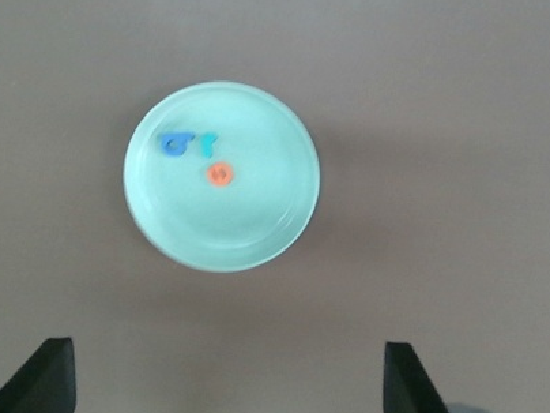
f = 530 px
Prompt: The blue plate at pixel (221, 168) — how much sideways and how much up or down to line up? A rough figure will do. Write numbers in words.
Response: Left by thirty-six millimetres and up by eight millimetres

Prompt: How far must the jaws travel forward to reach the level of the blue plate? A rough figure will do. Write numbers in words.
Response: Three hundred ninety-seven millimetres

